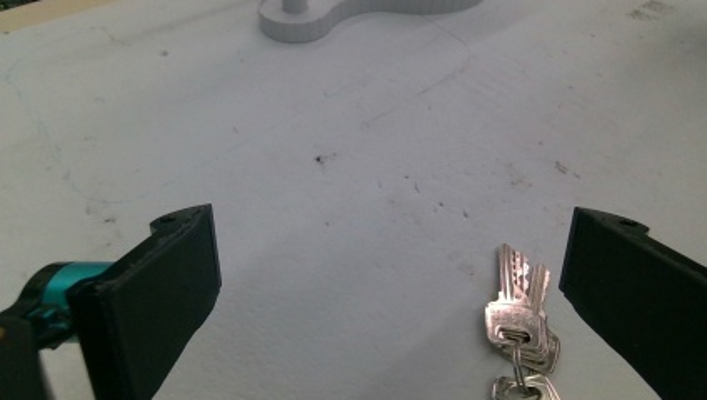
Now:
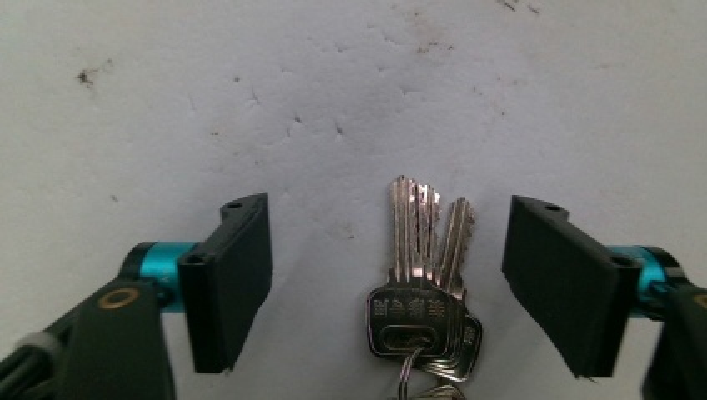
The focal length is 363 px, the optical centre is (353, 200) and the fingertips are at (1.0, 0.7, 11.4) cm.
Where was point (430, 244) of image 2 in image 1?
[523, 284]
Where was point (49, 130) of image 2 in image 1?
[293, 181]
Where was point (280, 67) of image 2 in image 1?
[432, 176]
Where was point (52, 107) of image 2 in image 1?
[297, 170]
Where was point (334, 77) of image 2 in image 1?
[463, 187]
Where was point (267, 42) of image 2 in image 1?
[425, 162]
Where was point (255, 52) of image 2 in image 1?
[418, 166]
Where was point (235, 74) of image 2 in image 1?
[406, 174]
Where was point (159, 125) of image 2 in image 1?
[359, 191]
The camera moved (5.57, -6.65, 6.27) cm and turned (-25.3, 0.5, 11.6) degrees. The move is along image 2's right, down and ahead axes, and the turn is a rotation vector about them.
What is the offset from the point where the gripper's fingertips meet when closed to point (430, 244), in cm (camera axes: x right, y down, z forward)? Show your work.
Match in image 1: (523, 284)
Lens distortion: small
Without the rotation = (523, 284) rotated by (25.3, -0.5, -11.6) degrees = (519, 86)
Parallax in y = 86 - 244 = -158 px
Pixels from centre = 86 - 200 = -114 px
Depth = (focal length * move down - pixels from centre * move ahead) / parallax = (363 * (-6.65) - (-114) * 6.27) / (-158) = (-2413.95 - (-714.78)) / (-158) = -1699.17 / (-158) = 10.8 cm
Right of the camera = (x - centre x) * depth / focal length = (430 - 353) * 10.8 / 363 = 2.3 cm
Down from the camera = (y - centre y) * depth / focal length = (244 - 200) * 10.8 / 363 = 1.3 cm
From the fingertips = (right, down, depth) - fingertips = (2.3, 1.3, 10.8) - (1.0, 0.7, 11.4) = (1.3, 0.6, -0.6) cm
Would the fingertips close on that exact spot? yes
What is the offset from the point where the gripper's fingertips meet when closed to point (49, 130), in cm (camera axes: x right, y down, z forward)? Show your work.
Match in image 1: (293, 181)
Lens distortion: small
Without the rotation = (293, 181) rotated by (25.3, -0.5, -11.6) degrees = (261, 21)
Parallax in x = 261 - 49 = 212 px
Pixels from centre = 261 - 353 = -92 px
Depth = (focal length * move right - pixels from centre * move ahead) / parallax = (363 * 5.57 - (-92) * 6.27) / 212 = (2021.91 - (-576.84)) / 212 = 2598.75 / 212 = 12.3 cm
Right of the camera = (x - centre x) * depth / focal length = (49 - 353) * 12.3 / 363 = -10.3 cm
Down from the camera = (y - centre y) * depth / focal length = (130 - 200) * 12.3 / 363 = -2.4 cm
From the fingertips = (right, down, depth) - fingertips = (-10.3, -2.4, 12.3) - (1.0, 0.7, 11.4) = (-11.3, -3.1, 0.9) cm
Would the fingertips close on that exact spot? no
